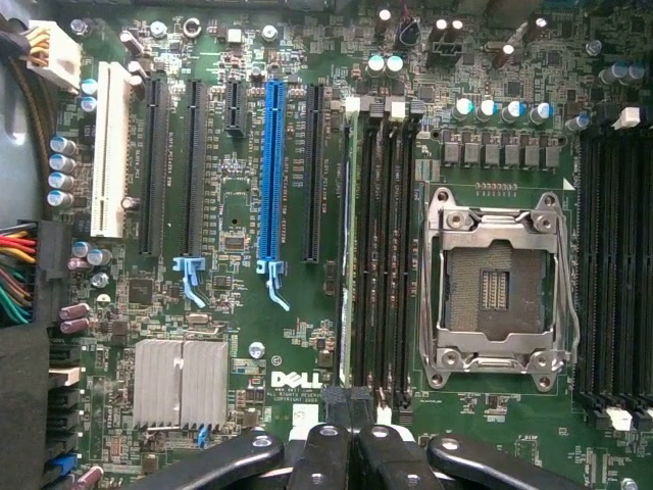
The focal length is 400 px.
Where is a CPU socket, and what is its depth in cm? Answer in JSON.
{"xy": [491, 303], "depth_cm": 20.9}
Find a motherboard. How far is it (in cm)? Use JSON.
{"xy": [311, 201], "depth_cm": 20.7}
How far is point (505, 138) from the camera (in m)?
0.213
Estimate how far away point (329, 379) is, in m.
0.210
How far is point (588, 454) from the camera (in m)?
0.210
